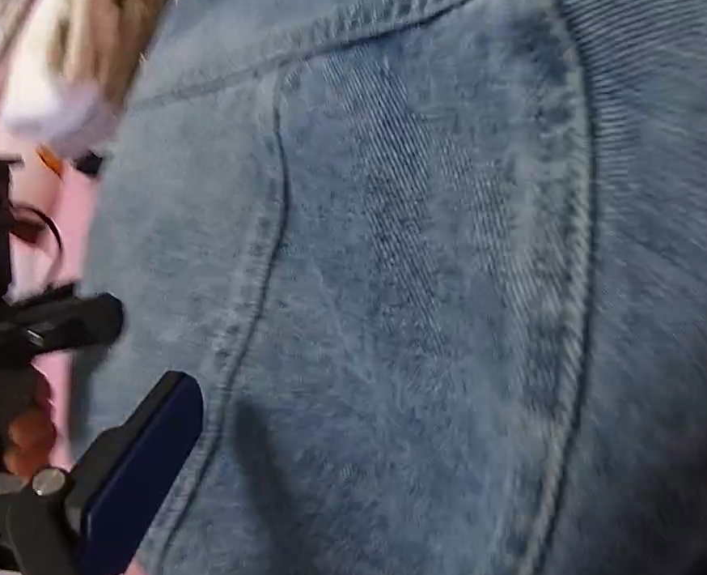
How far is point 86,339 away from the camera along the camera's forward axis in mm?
166

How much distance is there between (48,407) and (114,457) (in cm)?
20.4

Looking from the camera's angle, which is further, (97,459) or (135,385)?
(135,385)

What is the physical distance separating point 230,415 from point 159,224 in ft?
0.248

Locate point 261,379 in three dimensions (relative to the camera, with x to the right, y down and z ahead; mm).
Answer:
(-24, 24, 124)

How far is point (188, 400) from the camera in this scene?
111 mm

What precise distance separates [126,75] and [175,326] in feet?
1.165

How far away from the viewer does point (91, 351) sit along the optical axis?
0.615ft

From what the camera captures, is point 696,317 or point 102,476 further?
point 102,476

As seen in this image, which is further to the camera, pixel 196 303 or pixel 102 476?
pixel 196 303

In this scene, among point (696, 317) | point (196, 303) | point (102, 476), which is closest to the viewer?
point (696, 317)

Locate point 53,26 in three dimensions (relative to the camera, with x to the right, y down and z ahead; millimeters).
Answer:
(-296, -233, 360)

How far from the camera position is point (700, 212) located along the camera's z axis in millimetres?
56

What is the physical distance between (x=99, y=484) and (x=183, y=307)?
7.7 centimetres

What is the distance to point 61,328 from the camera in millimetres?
158

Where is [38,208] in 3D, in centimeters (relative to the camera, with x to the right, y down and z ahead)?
(-66.3, -14.1, 87.4)

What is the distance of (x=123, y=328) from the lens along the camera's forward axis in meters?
0.170

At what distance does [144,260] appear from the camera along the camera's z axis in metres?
0.169

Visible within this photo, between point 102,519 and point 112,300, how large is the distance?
0.360 ft

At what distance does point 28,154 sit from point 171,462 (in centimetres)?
103.8

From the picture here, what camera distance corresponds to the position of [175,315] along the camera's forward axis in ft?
0.492

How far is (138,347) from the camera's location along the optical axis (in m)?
0.161

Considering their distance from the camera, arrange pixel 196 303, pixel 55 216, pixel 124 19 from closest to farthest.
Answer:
1. pixel 196 303
2. pixel 124 19
3. pixel 55 216
